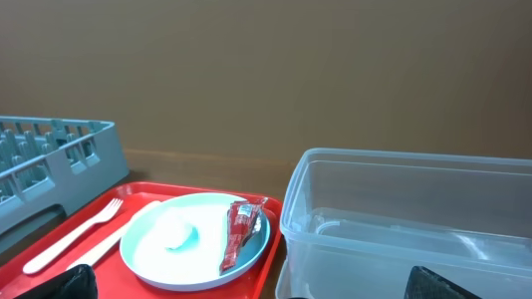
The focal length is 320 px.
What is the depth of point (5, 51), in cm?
73.7
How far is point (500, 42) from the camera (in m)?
0.45
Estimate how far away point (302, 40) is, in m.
0.53
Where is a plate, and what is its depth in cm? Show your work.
Location: (179, 269)
Edge pixels: (121, 242), (267, 242)
Apparent size = 267 - 121 = 146 px
True size: about 17.7 cm
Distance = focal length * true size / apparent size = 320 * 17.7 / 146 = 38.8 cm
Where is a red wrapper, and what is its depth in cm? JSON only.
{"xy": [244, 211], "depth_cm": 42.9}
